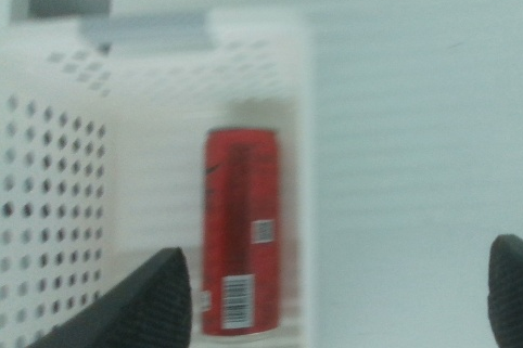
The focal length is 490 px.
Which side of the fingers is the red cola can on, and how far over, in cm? left 5.7
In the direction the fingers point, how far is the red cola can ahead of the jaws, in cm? 16.6
